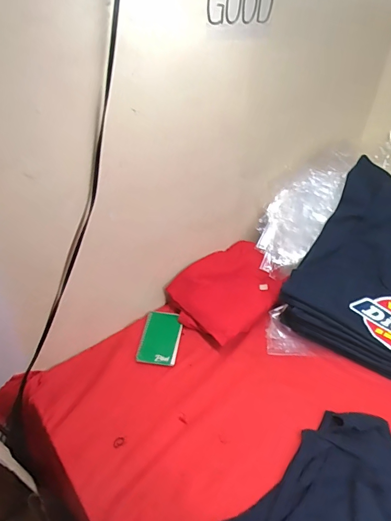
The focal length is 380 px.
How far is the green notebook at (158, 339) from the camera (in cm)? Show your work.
Edges: (165, 312), (154, 365)
Real size ≈ 11.9 cm
Size in pixels = √((165 − 154)² + (365 − 312)²) = 54 px
Depth = focal length × real size ÷ size in pixels = 380 × 11.9 ÷ 54 = 83.7 cm
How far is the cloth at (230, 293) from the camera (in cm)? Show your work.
Edges: (178, 312), (262, 254)
Real size ≈ 24.0 cm
Size in pixels = √((262 − 178)² + (312 − 254)²) = 102 px
Depth = focal length × real size ÷ size in pixels = 380 × 24.0 ÷ 102 = 89.4 cm
